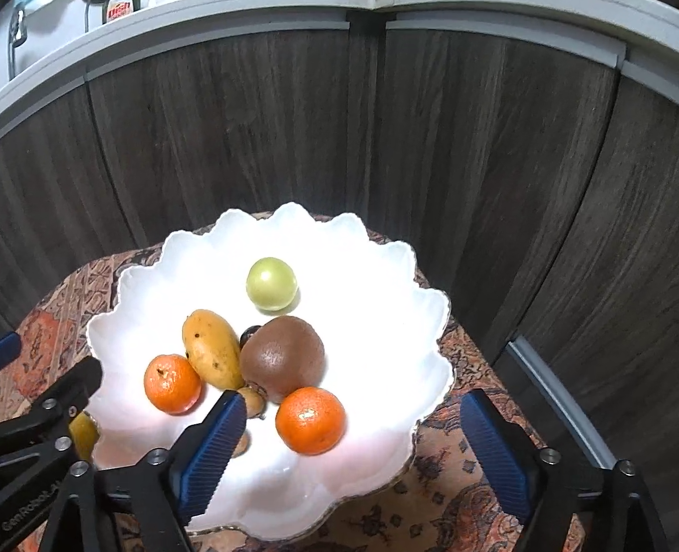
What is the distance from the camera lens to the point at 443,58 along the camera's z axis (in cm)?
28.9

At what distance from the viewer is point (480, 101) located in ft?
0.886

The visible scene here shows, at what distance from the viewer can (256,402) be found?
19.9 centimetres

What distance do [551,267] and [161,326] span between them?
0.389 metres

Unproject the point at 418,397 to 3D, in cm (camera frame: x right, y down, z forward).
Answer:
(4.9, 7.4, 17.4)

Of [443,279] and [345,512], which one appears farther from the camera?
[443,279]

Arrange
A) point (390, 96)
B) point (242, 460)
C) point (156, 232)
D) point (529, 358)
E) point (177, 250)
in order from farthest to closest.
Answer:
point (156, 232), point (390, 96), point (529, 358), point (177, 250), point (242, 460)

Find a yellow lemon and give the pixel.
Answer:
(83, 431)

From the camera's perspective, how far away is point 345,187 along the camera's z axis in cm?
57.5

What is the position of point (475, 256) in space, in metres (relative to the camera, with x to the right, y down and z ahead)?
(0.170, -0.027, 0.359)

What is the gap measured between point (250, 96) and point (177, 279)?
30.0 centimetres

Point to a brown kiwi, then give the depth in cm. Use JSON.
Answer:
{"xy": [282, 357], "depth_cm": 19.1}

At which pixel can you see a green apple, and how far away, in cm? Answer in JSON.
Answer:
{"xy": [271, 283], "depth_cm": 26.0}

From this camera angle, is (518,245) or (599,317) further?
(518,245)

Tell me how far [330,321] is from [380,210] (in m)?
0.348

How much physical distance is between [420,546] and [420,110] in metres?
0.468

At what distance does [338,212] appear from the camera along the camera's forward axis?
606mm

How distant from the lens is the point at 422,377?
7.27 inches

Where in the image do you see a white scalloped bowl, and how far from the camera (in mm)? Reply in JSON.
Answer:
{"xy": [373, 463], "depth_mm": 146}

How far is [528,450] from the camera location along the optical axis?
0.213 feet

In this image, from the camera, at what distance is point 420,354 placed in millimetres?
202

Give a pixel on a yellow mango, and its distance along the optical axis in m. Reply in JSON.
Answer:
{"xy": [211, 349], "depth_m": 0.204}
